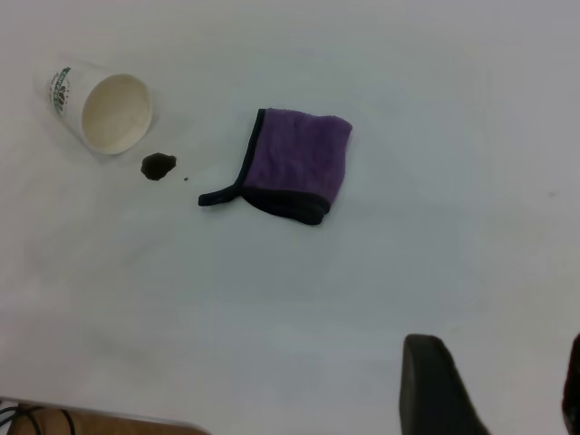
Tell me the distance from the viewpoint to pixel (x=468, y=361). Use inches. Round it.
=> About 19 inches.
Identify whichever of pixel (x=560, y=299) and pixel (x=238, y=26) lies farther from the camera.
=> Farther: pixel (x=238, y=26)
Please estimate how far pixel (x=34, y=294) lies from pixel (x=523, y=22). Use inches. Round it.
=> Approximately 25 inches.
In this picture, how far from the camera is pixel (x=34, y=294)? Use inches. Round it.
=> The depth is 21 inches.
Where along the depth axis is pixel (x=469, y=162), counting from the camera? Use inches. Round it.
=> 23 inches or so.
Give me the depth of pixel (x=24, y=183). Use inches. Round it.
=> It's about 24 inches away.
